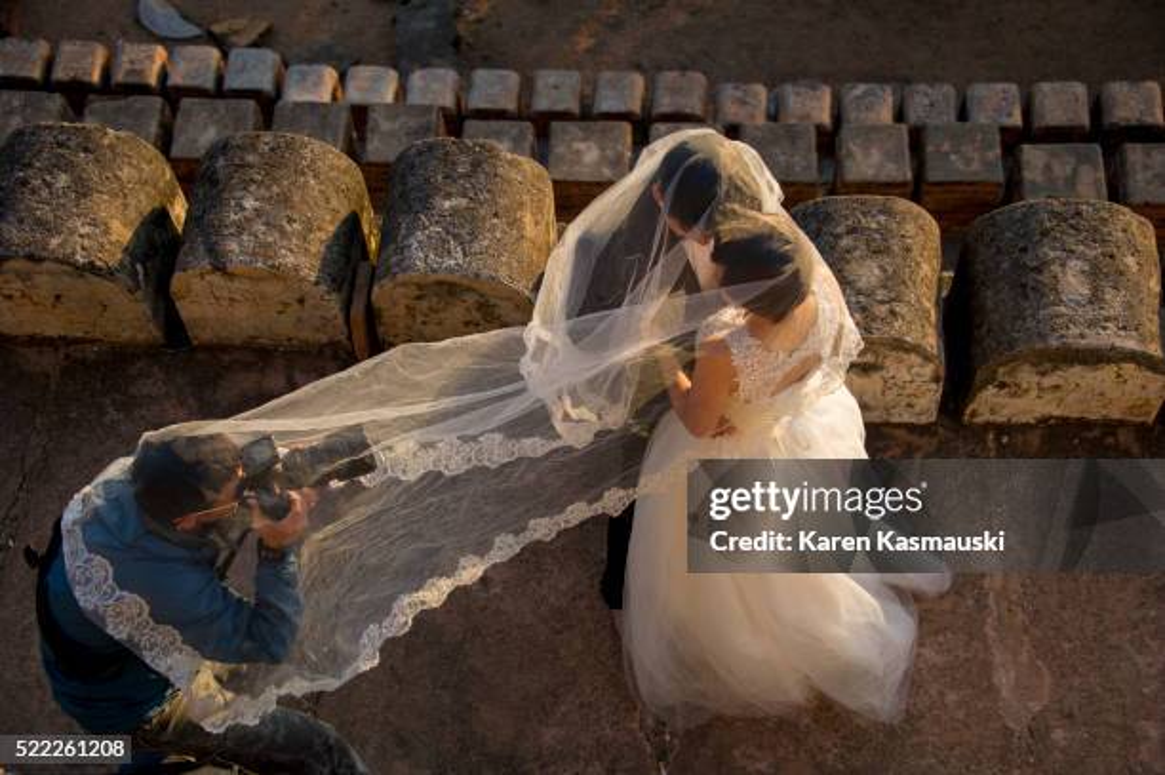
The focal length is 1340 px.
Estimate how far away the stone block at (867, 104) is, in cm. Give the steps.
Opposite edges: (839, 104), (895, 104)
True size ~ 23.7 cm
Apparent size = 895 - 839 = 56 px
Depth = focal length * true size / apparent size = 1340 * 23.7 / 56 = 567.1 cm
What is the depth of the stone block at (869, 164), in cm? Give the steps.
Opposite edges: (836, 161), (912, 161)
True size ~ 28.4 cm
Apparent size = 912 - 836 = 76 px
Depth = focal length * true size / apparent size = 1340 * 28.4 / 76 = 500.7 cm
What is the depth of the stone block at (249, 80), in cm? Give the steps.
Opposite edges: (223, 75), (282, 75)
True size ~ 25.9 cm
Apparent size = 282 - 223 = 59 px
Depth = focal length * true size / apparent size = 1340 * 25.9 / 59 = 588.2 cm
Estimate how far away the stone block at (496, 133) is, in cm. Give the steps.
Opposite edges: (463, 121), (535, 143)
True size ~ 29.5 cm
Apparent size = sqrt((535 - 463)**2 + (143 - 121)**2) = 75 px
Depth = focal length * true size / apparent size = 1340 * 29.5 / 75 = 527.1 cm
